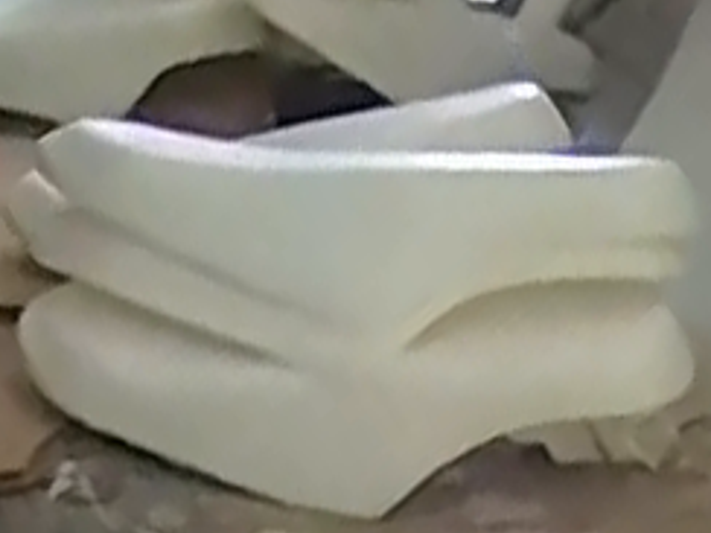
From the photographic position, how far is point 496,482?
4.466 feet

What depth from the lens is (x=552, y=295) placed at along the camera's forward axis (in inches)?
50.32

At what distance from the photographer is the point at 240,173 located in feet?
4.145

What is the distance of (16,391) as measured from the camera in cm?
135.9

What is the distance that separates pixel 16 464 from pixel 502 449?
355mm

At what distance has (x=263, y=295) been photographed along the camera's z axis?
1280mm

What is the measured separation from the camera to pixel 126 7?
6.641 ft

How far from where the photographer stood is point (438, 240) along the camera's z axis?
1.256 m

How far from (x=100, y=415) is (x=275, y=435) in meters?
0.129

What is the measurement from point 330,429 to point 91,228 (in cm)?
23.6

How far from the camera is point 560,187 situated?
4.198ft

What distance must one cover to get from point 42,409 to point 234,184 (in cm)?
23.3

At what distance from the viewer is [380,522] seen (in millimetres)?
1301

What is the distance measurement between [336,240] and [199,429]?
0.549ft

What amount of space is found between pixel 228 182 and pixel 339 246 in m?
0.087

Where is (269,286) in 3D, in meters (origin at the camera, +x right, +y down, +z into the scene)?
(-0.059, 0.014, 1.279)

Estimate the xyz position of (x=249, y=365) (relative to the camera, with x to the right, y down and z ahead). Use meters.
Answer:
(-0.074, 0.069, 1.292)

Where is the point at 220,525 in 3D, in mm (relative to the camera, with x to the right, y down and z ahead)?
(-93, 178, 1272)
